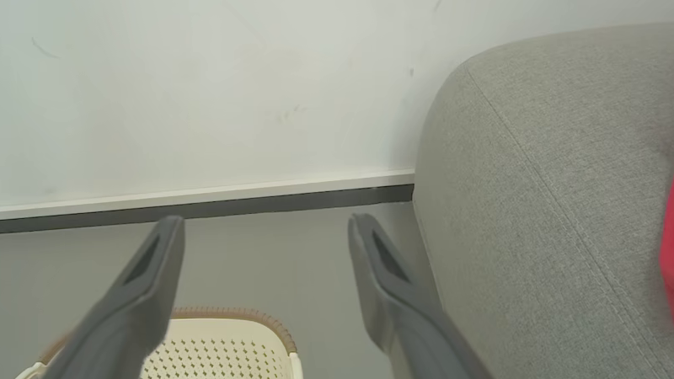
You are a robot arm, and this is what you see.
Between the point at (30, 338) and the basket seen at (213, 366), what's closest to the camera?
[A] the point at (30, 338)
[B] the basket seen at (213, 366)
B
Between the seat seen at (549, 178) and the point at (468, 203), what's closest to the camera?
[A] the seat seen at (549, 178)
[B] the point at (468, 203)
A
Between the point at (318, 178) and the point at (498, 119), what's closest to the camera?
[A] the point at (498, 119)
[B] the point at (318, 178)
A
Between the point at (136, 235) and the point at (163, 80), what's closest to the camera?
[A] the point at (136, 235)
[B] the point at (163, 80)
B
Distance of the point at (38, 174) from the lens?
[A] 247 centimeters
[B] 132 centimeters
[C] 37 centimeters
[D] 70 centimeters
D
